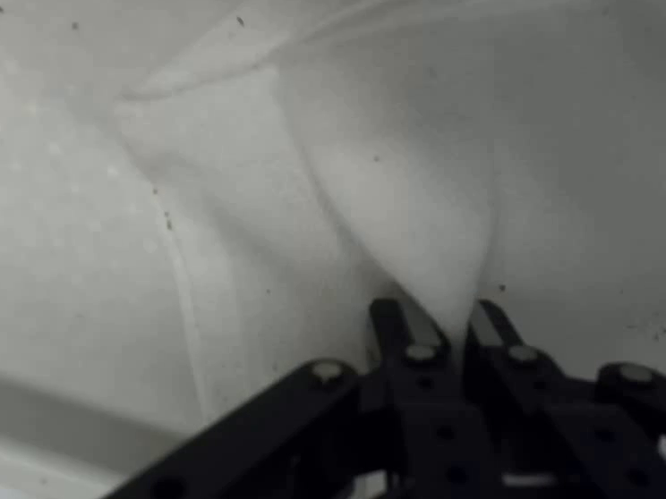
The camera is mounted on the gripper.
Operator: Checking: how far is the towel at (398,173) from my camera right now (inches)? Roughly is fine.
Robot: about 7 inches
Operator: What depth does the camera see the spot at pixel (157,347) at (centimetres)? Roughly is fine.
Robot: about 19 centimetres
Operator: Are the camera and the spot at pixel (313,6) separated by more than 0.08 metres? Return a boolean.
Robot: true
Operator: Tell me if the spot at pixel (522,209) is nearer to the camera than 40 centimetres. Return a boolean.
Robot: true
